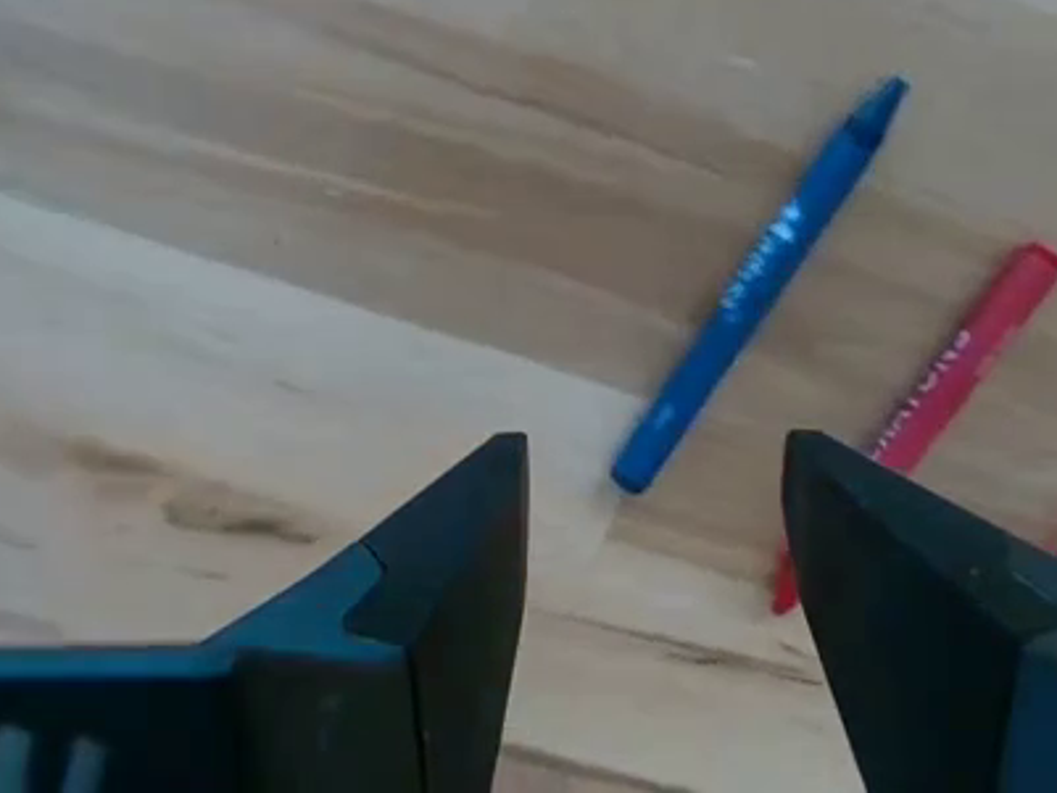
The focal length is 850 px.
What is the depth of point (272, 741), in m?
0.036
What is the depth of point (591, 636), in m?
0.178
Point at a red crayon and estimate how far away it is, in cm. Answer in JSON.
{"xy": [1034, 267], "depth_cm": 15.1}
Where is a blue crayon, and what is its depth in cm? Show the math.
Location: (755, 291)
Edges: (620, 483), (898, 79)
Size in pixels = sqrt((898 - 620)^2 + (483 - 79)^2) = 490 px
Physical size ≈ 8.7 cm
Distance = focal length * physical size / size in pixels = 850 * 8.7 / 490 = 15.1 cm
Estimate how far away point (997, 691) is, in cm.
6.2
